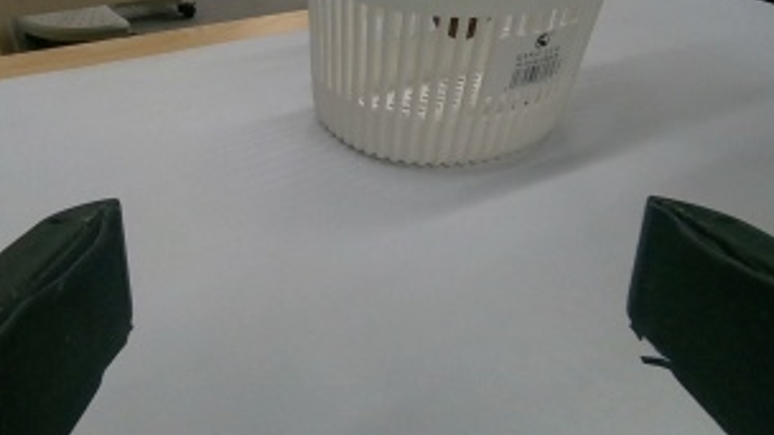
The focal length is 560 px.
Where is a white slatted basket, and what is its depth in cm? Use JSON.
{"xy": [459, 49], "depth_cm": 24.5}
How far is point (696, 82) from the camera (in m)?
0.375
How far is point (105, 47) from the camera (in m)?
0.445
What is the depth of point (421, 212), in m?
0.260
